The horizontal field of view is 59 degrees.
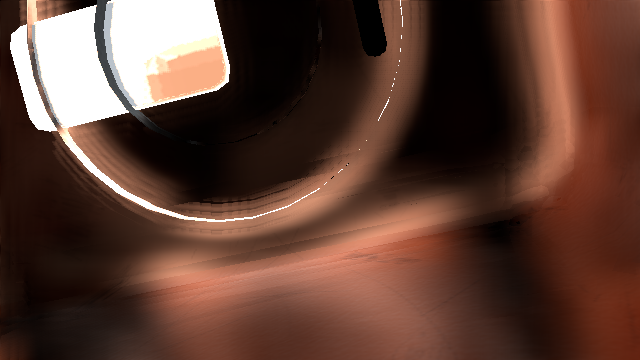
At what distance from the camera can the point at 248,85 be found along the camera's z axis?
0.062 m

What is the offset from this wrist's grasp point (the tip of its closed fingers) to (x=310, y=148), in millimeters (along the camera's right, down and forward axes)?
(-8, -3, -97)

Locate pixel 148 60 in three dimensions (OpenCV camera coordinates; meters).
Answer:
(-0.019, -0.013, 0.062)

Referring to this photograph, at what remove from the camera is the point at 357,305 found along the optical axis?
0.039m

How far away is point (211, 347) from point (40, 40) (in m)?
0.044

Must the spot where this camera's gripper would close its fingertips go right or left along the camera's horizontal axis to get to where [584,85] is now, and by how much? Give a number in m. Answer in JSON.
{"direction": "right", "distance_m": 0.017}

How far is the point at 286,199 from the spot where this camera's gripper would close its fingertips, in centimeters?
9.7

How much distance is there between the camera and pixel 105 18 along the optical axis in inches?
2.45

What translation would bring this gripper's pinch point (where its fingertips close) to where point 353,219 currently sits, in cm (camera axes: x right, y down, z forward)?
(-0.3, 0.4, -10.0)

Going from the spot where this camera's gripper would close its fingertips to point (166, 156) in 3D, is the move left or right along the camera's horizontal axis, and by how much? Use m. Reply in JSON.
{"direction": "left", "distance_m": 0.024}

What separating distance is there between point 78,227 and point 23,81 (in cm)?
1.8

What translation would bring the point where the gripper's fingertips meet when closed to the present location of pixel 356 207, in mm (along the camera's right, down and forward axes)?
(-3, 3, -99)

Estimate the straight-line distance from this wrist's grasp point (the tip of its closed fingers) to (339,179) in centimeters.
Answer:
9.8

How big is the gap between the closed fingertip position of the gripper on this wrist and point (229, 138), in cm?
9.8

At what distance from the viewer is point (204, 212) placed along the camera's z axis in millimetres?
64

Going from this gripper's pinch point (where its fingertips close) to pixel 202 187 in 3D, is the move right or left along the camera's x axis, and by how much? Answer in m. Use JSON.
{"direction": "left", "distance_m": 0.020}

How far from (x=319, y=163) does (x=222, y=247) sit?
0.014m
